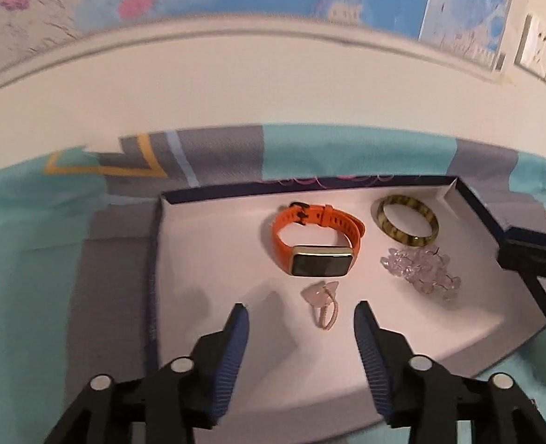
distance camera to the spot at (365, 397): 13.8 centimeters
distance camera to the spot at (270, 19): 21.0 centimeters
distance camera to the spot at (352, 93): 27.2 centimeters
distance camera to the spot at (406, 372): 6.9 centimeters
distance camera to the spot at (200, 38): 21.2 centimeters
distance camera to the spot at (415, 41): 23.4 centimeters
